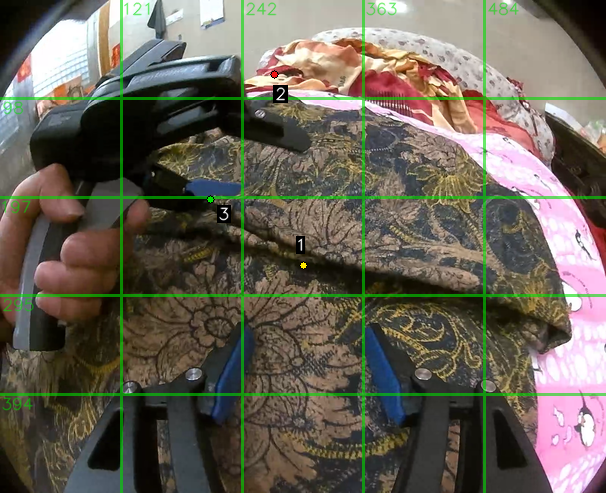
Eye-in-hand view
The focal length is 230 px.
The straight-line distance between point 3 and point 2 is 52.4cm.
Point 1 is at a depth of 14.1cm.
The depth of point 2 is 45.0cm.
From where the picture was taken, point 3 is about 16.8cm away.
